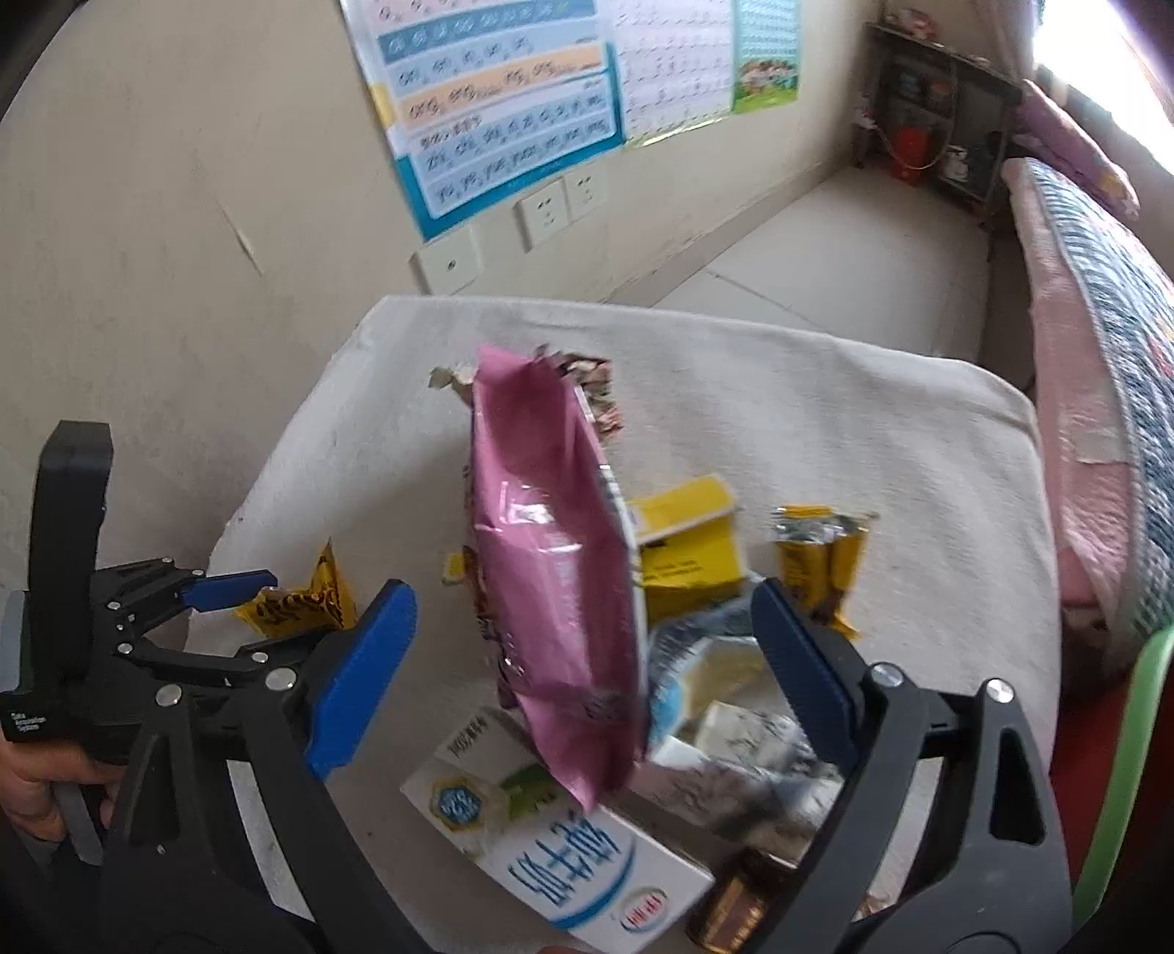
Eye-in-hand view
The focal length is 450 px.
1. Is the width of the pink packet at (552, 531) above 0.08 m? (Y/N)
N.
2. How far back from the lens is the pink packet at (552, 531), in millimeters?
~132 mm.
